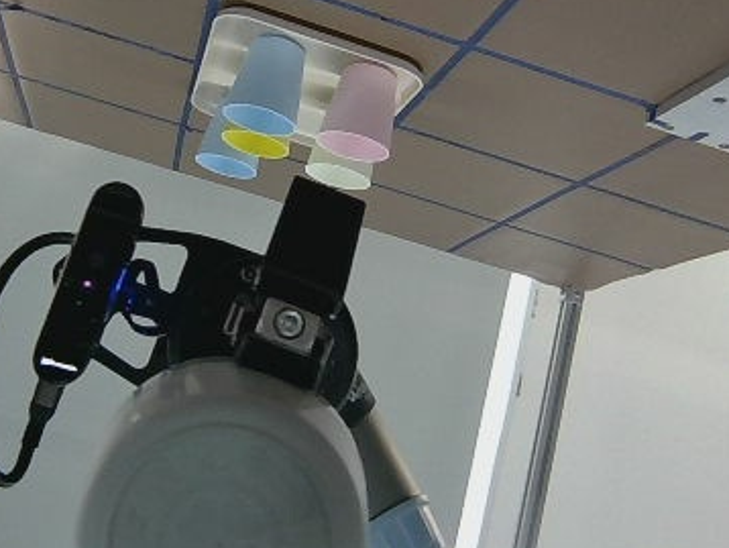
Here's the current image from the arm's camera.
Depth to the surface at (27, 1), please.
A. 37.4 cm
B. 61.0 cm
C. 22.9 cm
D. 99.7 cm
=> D.
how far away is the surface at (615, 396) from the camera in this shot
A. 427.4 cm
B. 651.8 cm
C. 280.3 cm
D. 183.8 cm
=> C.
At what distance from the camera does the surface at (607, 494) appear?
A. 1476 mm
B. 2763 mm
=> B.
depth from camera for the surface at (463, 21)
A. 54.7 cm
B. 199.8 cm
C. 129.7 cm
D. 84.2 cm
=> D.
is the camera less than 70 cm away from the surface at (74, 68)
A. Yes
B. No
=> B.
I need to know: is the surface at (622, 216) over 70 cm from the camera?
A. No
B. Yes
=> B.
